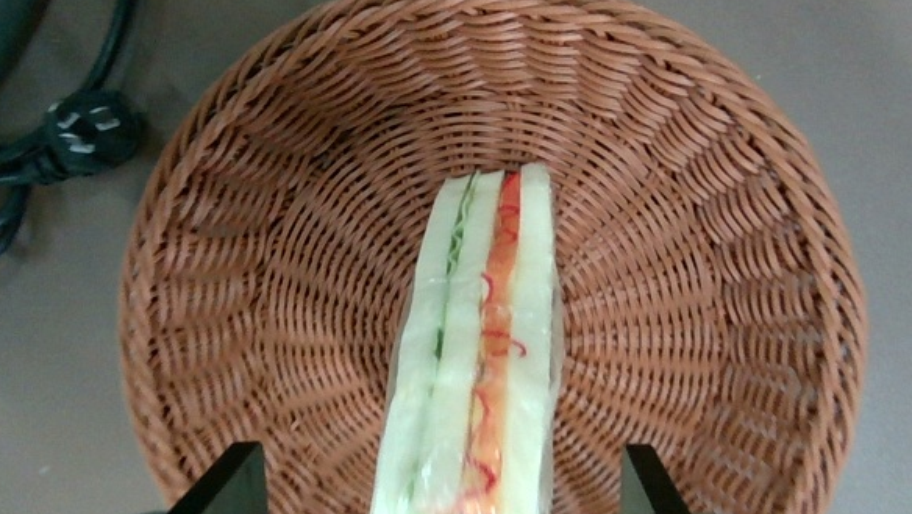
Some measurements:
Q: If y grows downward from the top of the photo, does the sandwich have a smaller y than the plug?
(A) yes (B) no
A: B
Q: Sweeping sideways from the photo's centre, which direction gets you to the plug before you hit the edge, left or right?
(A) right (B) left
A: B
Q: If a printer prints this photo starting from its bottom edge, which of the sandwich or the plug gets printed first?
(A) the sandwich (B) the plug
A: A
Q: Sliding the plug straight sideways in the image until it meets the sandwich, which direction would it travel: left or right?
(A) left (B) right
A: B
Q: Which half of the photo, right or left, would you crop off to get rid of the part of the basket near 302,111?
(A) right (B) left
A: B
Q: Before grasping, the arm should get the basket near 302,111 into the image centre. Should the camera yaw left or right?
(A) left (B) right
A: A
